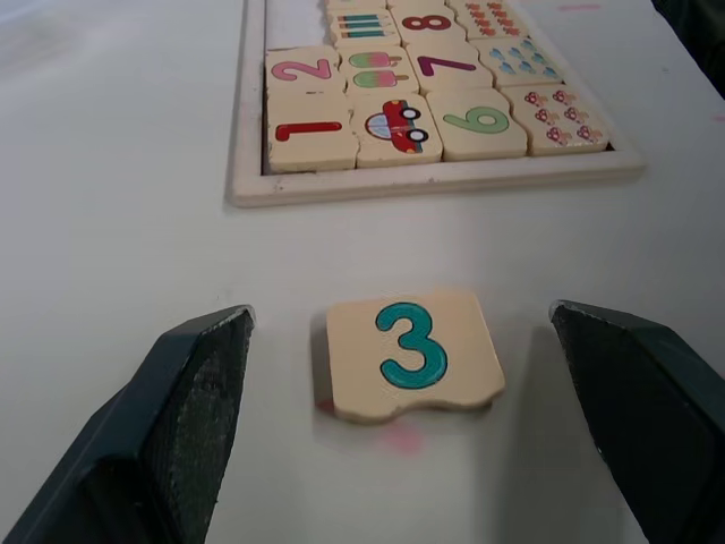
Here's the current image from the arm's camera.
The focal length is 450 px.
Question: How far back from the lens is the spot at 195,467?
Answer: I'd estimate 6.8 cm.

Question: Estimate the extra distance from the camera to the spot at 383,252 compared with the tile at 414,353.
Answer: Approximately 2.2 cm.

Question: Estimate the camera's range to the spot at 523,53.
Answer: About 17.8 cm.

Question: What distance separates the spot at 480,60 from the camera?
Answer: Depth: 17.3 cm.

